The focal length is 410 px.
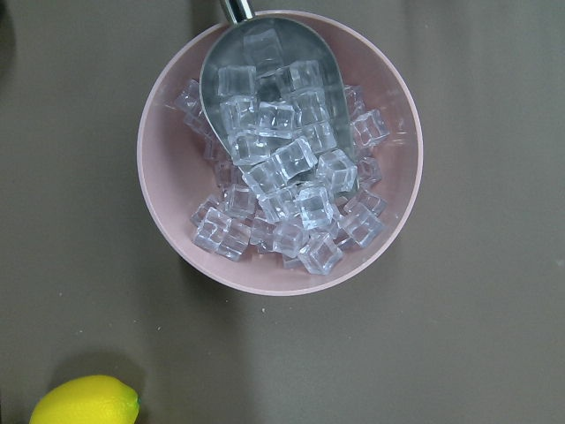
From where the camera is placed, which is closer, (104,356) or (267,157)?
(267,157)

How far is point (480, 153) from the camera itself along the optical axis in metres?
0.381

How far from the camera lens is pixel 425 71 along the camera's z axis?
38.1 cm

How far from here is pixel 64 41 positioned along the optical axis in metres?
0.382

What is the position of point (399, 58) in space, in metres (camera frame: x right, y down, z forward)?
(0.108, -0.142, 0.382)

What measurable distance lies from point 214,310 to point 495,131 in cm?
31.2

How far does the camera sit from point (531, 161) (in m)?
0.381

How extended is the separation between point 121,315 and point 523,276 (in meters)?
0.379

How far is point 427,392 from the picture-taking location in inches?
15.09

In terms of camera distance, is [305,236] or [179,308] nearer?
[305,236]

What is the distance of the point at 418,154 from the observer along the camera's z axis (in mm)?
287

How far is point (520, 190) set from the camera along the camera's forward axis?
38.2 centimetres

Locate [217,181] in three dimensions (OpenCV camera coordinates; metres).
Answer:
(-0.059, -0.026, 0.367)

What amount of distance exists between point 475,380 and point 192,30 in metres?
0.423

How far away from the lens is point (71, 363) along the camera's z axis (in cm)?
38.3

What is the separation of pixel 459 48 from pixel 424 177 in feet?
0.410

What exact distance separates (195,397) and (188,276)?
0.371ft

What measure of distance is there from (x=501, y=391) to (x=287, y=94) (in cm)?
33.7

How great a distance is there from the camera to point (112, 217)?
38.2 centimetres

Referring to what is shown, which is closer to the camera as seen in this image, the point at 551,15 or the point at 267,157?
the point at 267,157

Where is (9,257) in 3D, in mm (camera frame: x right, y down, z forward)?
(-258, 44, 382)
